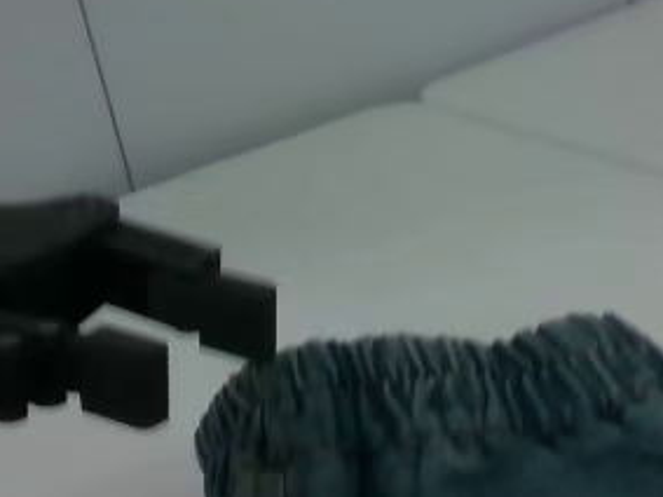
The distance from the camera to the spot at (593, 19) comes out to 101.3 cm.
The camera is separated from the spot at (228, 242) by 77.6 cm.
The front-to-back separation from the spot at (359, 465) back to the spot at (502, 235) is 24.9 cm.
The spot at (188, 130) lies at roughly 91.3 cm from the camera.
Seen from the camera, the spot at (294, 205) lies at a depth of 80.7 cm.
